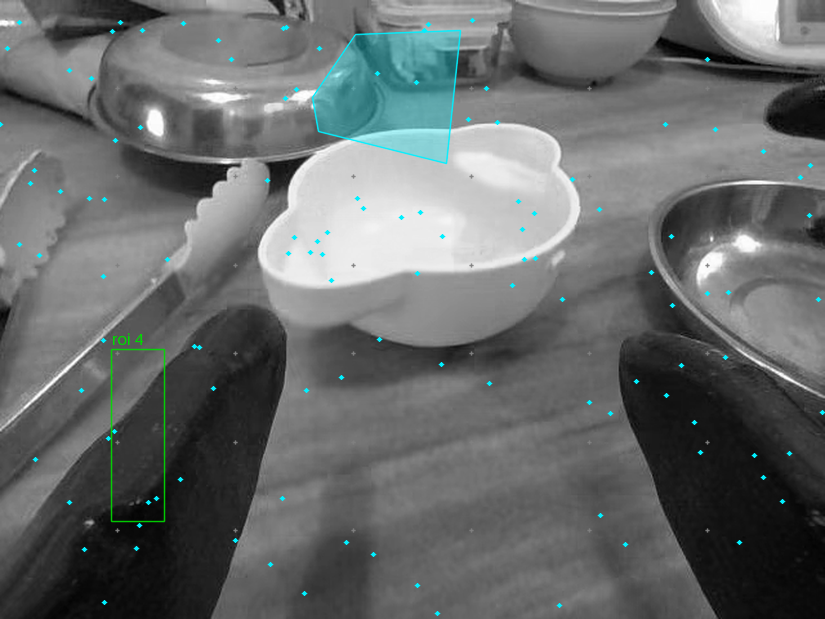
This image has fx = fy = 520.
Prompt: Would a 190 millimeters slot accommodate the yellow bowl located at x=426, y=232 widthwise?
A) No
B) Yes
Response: B)

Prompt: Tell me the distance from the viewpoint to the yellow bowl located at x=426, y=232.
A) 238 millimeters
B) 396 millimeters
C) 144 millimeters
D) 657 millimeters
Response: A)

